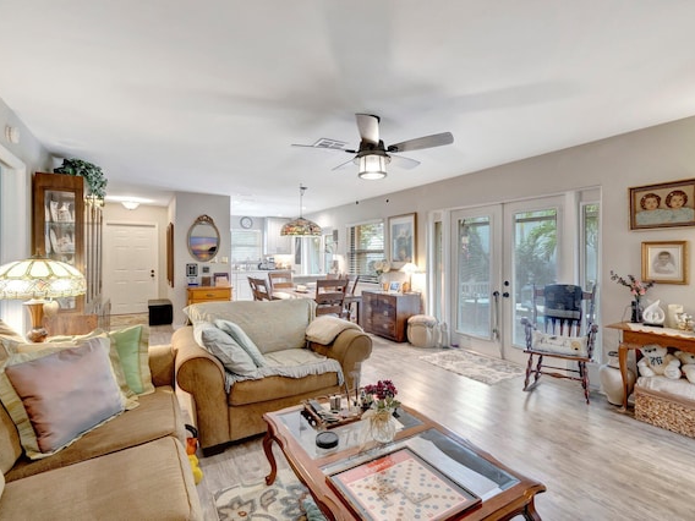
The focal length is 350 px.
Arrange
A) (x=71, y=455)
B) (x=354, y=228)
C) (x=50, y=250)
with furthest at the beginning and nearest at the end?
1. (x=354, y=228)
2. (x=50, y=250)
3. (x=71, y=455)

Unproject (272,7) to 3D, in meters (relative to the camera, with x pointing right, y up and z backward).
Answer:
(-0.35, 1.18, -1.66)

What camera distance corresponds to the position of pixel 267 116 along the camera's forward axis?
2.94 meters

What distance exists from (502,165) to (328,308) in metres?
2.84

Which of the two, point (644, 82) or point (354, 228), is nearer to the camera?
point (644, 82)

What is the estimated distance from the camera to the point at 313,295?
5458 millimetres

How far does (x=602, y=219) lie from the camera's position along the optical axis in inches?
132

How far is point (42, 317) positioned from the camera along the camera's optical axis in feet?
9.30

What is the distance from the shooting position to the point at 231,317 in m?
3.18

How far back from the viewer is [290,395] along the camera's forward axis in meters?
2.64

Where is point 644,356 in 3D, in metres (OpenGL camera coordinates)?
(2.54, -0.82, -2.88)

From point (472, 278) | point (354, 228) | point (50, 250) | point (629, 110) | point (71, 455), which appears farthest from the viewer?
point (354, 228)

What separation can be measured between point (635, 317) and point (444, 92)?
2622 millimetres

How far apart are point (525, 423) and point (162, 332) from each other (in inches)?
221

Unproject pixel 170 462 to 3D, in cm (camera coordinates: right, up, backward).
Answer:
(-73, -84, -150)

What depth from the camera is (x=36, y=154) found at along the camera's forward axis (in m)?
3.69

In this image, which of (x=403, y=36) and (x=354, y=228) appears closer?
(x=403, y=36)

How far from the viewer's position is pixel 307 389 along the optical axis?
2.69 m

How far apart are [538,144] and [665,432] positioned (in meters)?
2.73

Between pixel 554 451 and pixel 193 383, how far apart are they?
245 cm

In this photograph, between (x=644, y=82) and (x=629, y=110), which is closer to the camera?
(x=644, y=82)

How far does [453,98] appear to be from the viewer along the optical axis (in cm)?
252

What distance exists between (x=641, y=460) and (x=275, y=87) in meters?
3.48
